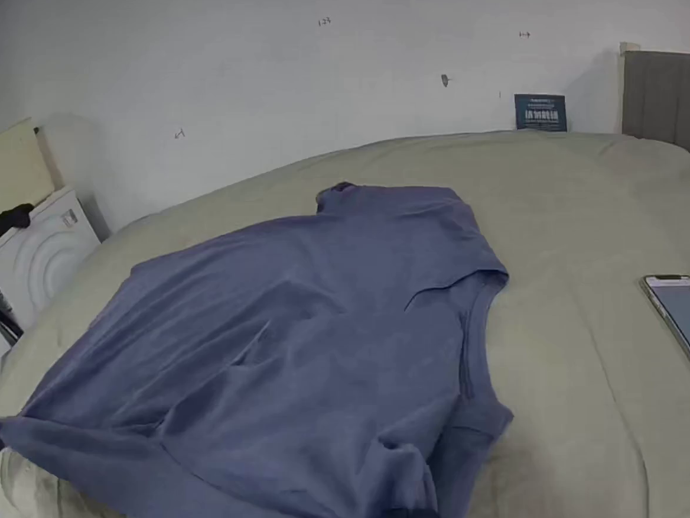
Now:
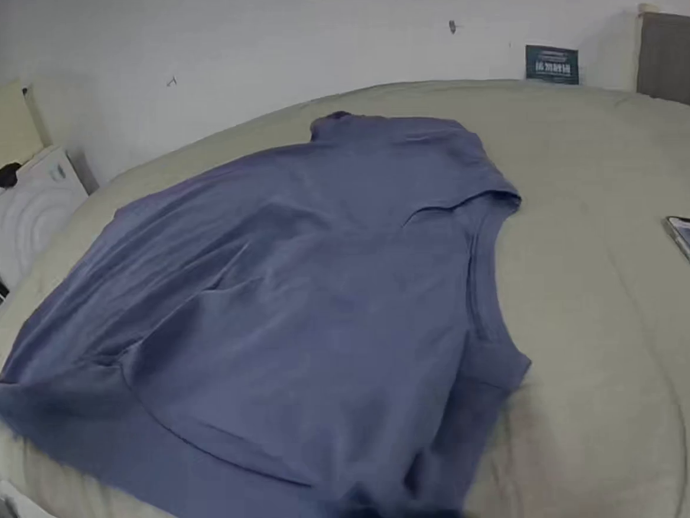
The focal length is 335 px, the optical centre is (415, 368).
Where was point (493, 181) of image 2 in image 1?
[484, 259]
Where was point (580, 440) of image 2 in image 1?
[553, 495]
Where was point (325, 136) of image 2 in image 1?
[331, 208]
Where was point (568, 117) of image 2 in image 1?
[554, 175]
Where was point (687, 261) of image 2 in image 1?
[661, 320]
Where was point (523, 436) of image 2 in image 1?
[506, 494]
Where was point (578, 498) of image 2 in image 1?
out of view
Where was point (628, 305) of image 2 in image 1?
[601, 372]
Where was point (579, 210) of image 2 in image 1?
[561, 280]
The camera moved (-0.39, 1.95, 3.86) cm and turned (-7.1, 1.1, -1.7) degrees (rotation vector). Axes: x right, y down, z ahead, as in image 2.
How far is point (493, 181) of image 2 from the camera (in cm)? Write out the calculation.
In image 1: (484, 259)
Lens distortion: too large to triangulate
Depth by eye ≈ 25.5 cm
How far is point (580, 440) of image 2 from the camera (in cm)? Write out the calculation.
In image 1: (553, 495)
Lens distortion: too large to triangulate
Depth by eye ≈ 14.5 cm
